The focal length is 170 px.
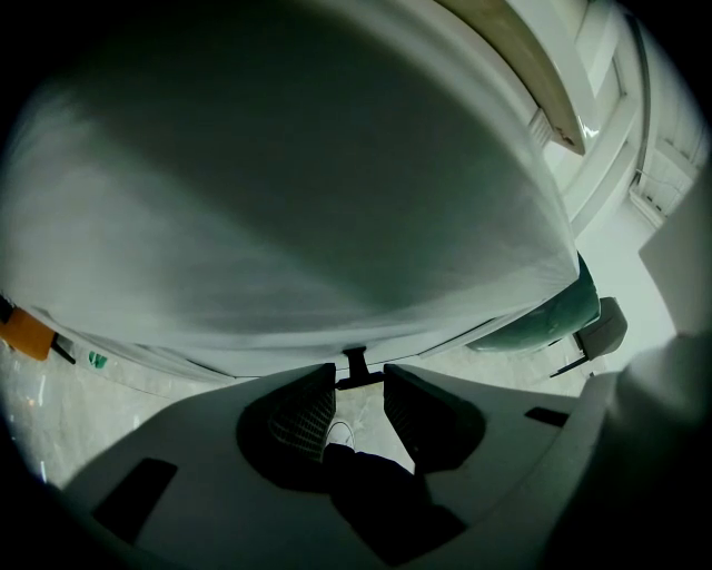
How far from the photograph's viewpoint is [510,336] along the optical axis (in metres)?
0.65

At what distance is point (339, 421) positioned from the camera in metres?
0.48

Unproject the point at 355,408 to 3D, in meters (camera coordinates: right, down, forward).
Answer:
(-0.008, 0.464, 0.543)

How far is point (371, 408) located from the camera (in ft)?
1.83

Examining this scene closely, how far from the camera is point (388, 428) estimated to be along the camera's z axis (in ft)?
1.75

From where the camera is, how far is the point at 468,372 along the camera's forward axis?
831mm

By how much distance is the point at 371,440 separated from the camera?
497 millimetres

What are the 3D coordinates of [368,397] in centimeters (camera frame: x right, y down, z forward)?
(4.4, 44.2, 57.6)

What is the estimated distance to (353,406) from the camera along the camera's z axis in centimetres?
54.3

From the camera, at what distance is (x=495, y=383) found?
0.83m

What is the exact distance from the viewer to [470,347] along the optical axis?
917 millimetres
